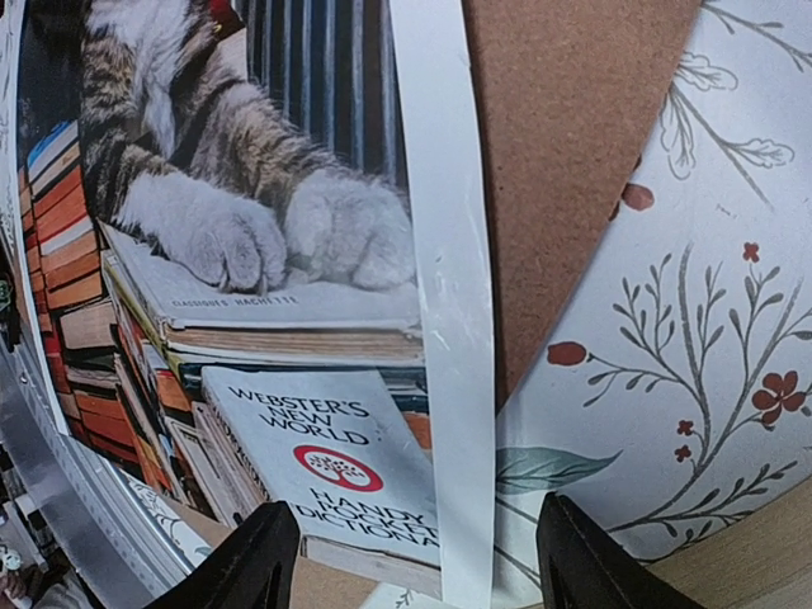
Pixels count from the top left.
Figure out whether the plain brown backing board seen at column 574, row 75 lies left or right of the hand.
Right
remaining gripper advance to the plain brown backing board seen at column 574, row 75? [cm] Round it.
2 centimetres
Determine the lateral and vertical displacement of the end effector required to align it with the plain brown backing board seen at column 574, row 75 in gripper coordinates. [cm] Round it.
3 centimetres right and 10 centimetres up
